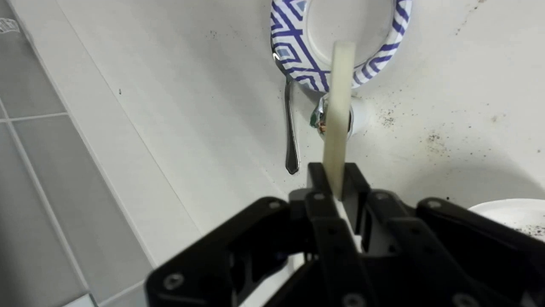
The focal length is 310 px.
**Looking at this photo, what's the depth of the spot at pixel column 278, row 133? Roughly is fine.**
Approximately 43 cm

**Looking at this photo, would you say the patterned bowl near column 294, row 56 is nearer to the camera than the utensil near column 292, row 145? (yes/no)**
Yes

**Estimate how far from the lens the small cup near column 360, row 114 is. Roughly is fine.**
Approximately 32 cm

